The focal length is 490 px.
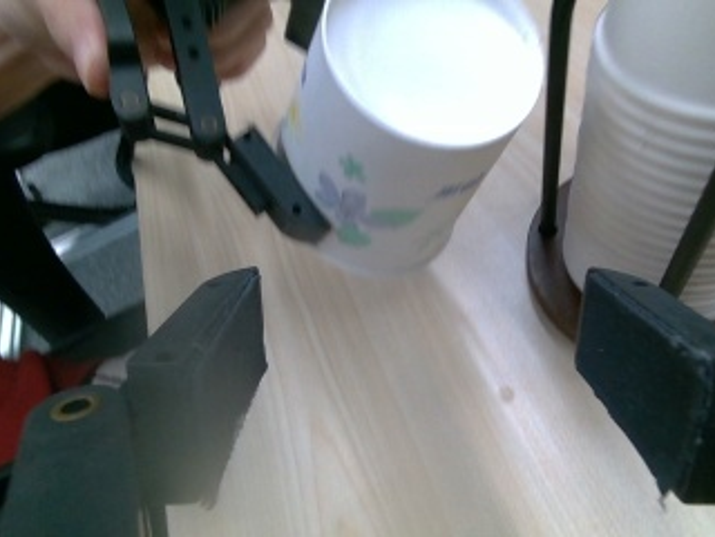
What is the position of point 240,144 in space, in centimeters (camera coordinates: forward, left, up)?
(14.8, 3.5, 3.7)

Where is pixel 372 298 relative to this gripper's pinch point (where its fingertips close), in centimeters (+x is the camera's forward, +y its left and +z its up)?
(12.6, 0.6, -0.8)

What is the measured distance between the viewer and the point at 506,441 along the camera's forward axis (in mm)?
186

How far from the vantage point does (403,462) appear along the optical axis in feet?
0.63

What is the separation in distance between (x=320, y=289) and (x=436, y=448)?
0.321 ft

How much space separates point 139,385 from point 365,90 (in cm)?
7.4

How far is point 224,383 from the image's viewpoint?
2.99 inches

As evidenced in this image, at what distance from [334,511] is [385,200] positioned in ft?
0.42

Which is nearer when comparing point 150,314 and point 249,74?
point 150,314

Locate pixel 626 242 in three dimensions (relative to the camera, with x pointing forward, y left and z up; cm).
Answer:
(15.6, -8.9, 0.9)

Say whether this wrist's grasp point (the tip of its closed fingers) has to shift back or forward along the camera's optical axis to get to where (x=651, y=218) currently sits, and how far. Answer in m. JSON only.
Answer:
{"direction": "forward", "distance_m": 0.029}

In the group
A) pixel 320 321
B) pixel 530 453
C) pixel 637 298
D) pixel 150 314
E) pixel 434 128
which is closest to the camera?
pixel 637 298

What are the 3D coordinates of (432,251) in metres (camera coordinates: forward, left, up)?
(0.166, -0.026, 0.006)

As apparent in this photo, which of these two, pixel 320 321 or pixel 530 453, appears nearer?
pixel 530 453

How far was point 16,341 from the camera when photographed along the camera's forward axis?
1141 mm

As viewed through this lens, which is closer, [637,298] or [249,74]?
[637,298]

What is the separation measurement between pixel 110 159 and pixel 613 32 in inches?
59.32

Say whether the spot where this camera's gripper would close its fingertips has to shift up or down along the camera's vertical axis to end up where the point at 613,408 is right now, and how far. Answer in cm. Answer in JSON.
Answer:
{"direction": "down", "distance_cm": 1.9}

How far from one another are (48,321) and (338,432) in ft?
1.28

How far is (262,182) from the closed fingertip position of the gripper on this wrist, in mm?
64

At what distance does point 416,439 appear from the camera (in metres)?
0.20

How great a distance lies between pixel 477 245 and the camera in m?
0.24

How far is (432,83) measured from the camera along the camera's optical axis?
0.11m

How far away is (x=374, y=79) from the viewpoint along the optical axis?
4.16 inches

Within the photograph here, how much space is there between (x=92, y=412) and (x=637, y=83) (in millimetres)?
135

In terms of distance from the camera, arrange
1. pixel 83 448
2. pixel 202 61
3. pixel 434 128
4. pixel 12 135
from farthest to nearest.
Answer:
pixel 12 135 > pixel 202 61 > pixel 434 128 > pixel 83 448

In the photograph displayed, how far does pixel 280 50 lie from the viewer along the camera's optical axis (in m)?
0.39
